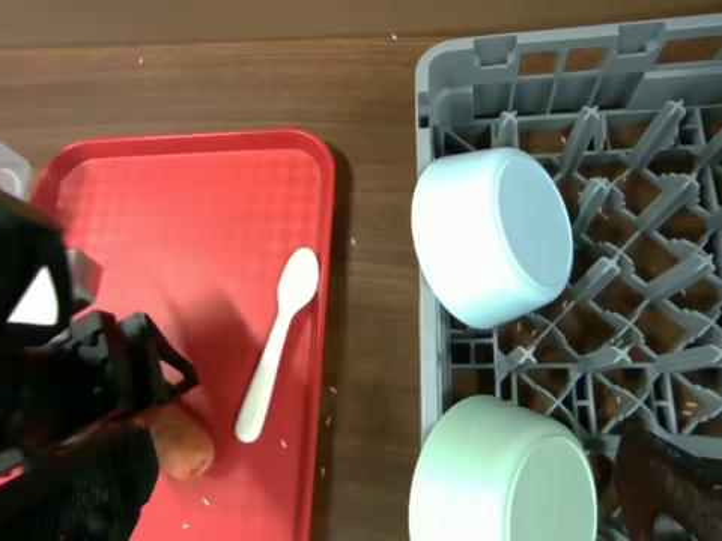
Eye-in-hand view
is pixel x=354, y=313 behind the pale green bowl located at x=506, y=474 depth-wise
yes
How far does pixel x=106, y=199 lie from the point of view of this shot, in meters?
About 0.48 meters.
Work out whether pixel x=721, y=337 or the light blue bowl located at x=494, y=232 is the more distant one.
The more distant is pixel x=721, y=337.
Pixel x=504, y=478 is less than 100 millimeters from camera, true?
no
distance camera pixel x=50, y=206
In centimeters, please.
Somewhere near 48 centimeters.
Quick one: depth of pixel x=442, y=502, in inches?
Somewhere near 9 inches.
